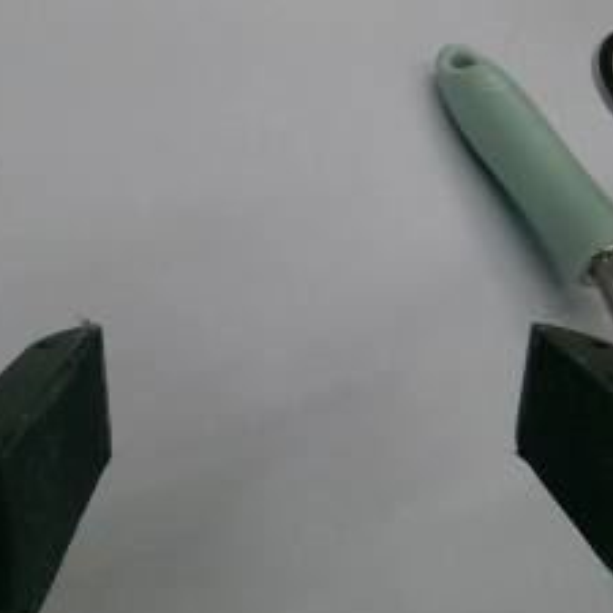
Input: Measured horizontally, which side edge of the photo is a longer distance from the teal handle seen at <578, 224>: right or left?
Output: left
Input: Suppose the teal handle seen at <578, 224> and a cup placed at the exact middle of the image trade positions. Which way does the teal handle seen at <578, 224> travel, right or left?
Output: left
